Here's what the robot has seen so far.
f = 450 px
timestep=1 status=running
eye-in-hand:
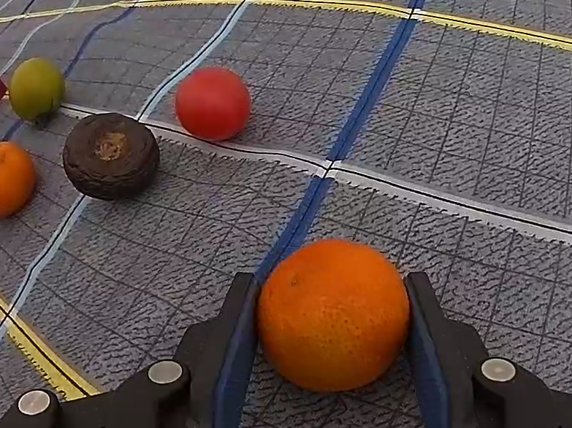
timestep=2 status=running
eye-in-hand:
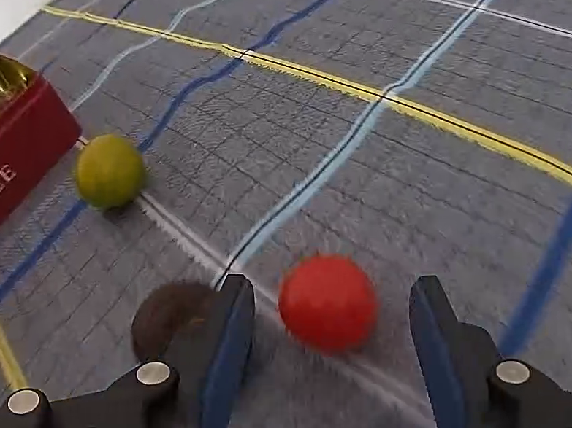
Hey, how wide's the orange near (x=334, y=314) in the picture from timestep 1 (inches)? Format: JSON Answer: {"value_in": 1.5}
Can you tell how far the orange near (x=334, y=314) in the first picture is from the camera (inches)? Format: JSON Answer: {"value_in": 3.9}
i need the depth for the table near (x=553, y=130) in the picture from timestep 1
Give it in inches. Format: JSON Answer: {"value_in": 6.2}
